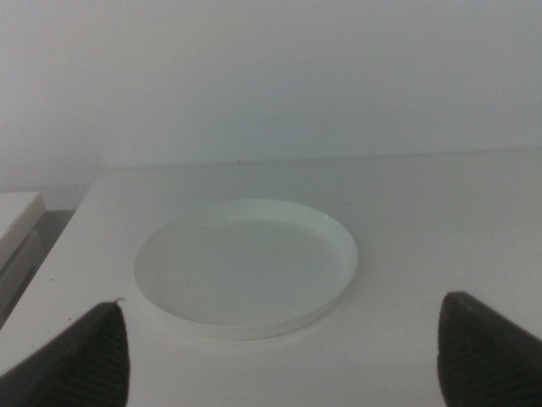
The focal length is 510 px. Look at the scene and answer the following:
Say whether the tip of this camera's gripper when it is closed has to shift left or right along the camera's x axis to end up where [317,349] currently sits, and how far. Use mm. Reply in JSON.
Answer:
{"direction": "right", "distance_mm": 28}

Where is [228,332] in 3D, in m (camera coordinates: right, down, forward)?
(-0.029, 0.088, 0.347)

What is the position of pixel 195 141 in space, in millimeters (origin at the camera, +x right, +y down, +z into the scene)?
(-91, -74, 616)

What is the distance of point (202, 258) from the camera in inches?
17.64

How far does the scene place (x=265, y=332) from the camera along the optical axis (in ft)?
1.152

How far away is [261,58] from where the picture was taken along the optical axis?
569 millimetres

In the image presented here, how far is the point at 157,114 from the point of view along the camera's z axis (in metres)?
0.599

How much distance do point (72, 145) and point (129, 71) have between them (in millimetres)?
119

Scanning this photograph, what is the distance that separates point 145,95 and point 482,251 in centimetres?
39.4

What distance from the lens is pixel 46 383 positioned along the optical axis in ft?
0.267

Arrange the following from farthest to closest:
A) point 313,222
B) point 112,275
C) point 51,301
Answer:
1. point 313,222
2. point 112,275
3. point 51,301

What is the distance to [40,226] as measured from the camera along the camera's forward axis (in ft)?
1.939

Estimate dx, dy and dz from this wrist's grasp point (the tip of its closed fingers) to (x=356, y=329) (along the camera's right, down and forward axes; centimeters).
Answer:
(5.6, 6.0, 24.3)

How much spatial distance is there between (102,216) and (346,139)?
11.58 inches

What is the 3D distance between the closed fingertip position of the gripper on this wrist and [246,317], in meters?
0.266

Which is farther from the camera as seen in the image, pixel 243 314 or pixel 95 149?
pixel 95 149

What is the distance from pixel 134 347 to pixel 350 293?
16.5 cm

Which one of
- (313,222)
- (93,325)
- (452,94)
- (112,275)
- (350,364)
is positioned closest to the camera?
(93,325)

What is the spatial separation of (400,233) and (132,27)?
13.88 inches

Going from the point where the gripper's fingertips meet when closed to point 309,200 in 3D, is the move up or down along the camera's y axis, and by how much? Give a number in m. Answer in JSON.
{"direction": "up", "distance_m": 0.032}

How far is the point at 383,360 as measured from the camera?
336 mm

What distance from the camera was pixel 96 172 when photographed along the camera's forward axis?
0.634 metres

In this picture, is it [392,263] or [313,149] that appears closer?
[392,263]

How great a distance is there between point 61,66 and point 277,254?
0.332 metres

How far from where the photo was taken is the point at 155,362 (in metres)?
0.343

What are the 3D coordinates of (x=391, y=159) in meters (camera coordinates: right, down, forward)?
(0.145, -0.053, 0.617)

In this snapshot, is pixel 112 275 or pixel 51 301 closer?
pixel 51 301
